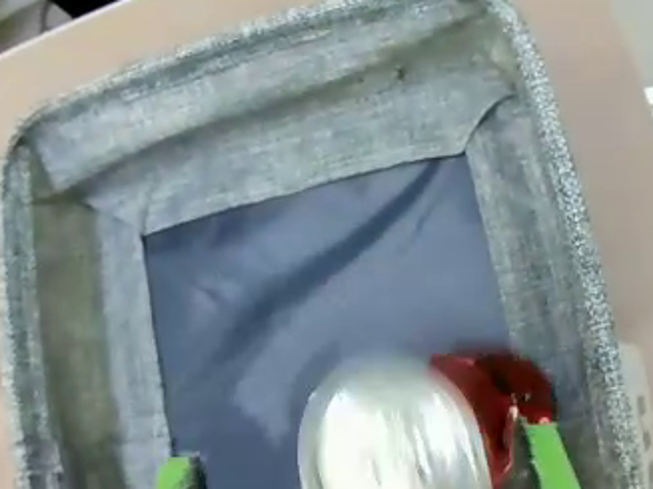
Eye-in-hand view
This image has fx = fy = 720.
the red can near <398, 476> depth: 182 mm
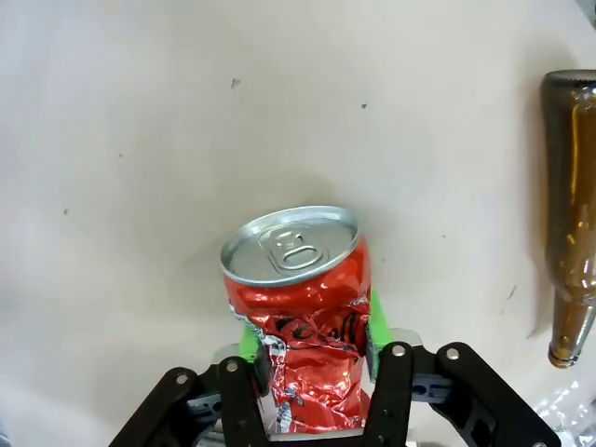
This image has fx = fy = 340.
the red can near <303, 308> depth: 110 mm
